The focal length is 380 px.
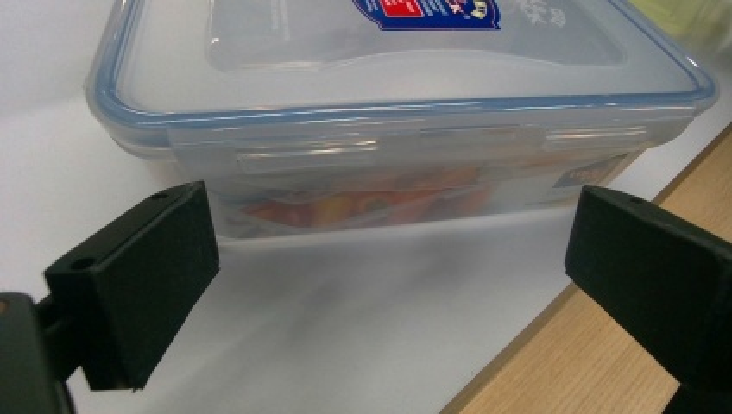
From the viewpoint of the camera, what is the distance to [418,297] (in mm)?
141

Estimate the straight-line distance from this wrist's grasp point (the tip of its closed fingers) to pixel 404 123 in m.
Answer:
0.027

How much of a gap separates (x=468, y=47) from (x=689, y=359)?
0.331ft

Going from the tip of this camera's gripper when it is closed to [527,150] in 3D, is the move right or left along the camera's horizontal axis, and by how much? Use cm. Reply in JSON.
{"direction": "right", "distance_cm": 4.2}

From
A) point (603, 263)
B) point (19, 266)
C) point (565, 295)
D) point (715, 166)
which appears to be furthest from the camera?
point (715, 166)

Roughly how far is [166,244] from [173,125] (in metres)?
0.033

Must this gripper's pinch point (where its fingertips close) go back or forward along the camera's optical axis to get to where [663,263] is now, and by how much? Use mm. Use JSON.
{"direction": "back", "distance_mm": 42}

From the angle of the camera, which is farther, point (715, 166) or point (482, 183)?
point (715, 166)

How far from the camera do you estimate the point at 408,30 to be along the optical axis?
125mm

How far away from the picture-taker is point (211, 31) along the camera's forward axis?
0.372ft

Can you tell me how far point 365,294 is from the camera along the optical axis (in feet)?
0.456

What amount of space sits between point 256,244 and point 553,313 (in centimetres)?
12.7

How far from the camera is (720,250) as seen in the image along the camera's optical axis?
6.0 centimetres

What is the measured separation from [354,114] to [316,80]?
0.058 feet

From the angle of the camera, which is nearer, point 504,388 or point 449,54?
point 449,54

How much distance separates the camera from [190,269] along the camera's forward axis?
0.080 metres

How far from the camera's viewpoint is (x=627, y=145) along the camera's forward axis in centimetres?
12.5

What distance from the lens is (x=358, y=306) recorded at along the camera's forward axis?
136 mm

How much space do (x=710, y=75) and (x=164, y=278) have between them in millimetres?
177

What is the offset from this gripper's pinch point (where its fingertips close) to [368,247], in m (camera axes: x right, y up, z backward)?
(-0.009, -0.014, -0.039)

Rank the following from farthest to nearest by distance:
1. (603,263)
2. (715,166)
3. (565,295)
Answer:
1. (715,166)
2. (565,295)
3. (603,263)

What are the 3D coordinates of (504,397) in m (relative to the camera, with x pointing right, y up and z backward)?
(0.052, -0.071, -0.140)

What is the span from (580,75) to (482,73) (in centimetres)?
3.4

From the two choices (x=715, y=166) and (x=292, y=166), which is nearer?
(x=292, y=166)

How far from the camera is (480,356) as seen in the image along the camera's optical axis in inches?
5.19

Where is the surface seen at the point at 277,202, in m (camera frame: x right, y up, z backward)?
(-0.030, 0.002, -0.127)

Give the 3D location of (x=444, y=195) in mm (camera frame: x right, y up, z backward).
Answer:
(30, 4, -142)
